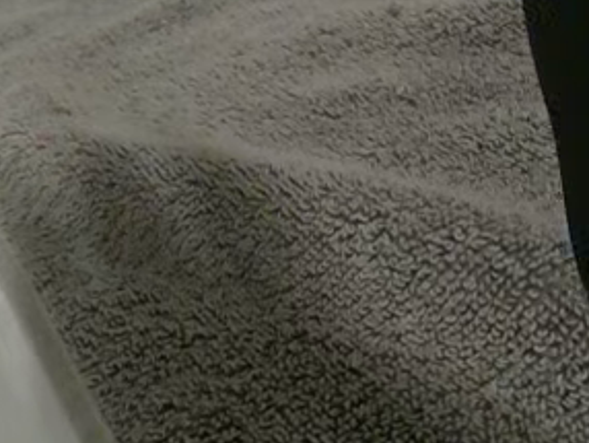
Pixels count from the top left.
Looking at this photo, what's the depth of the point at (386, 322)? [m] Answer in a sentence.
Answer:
The point at (386, 322) sits about 0.173 m away.
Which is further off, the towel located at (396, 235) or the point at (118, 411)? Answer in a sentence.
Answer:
It would be the towel located at (396, 235).
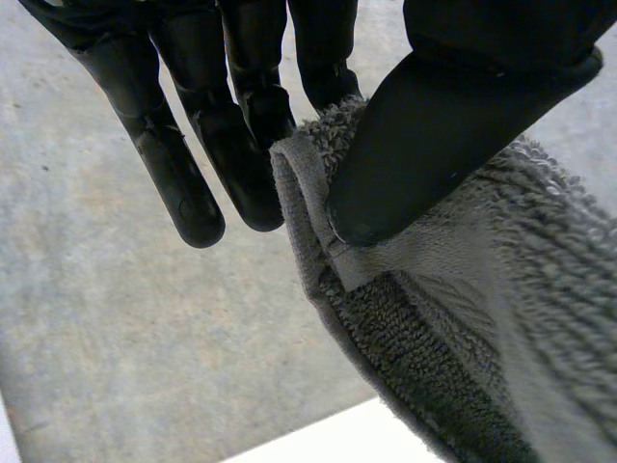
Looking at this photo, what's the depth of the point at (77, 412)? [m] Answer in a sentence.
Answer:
The point at (77, 412) sits about 0.506 m away.
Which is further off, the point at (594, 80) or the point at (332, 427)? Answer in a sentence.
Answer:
It would be the point at (594, 80).
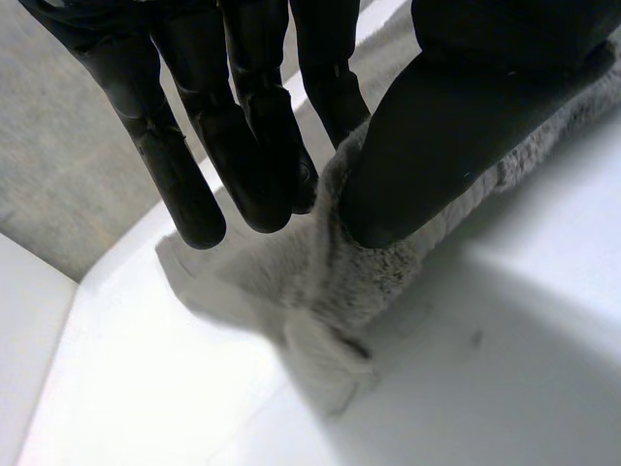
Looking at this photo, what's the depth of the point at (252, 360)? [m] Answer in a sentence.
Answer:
The point at (252, 360) sits about 0.198 m away.
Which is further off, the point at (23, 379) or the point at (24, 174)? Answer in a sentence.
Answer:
It would be the point at (24, 174).
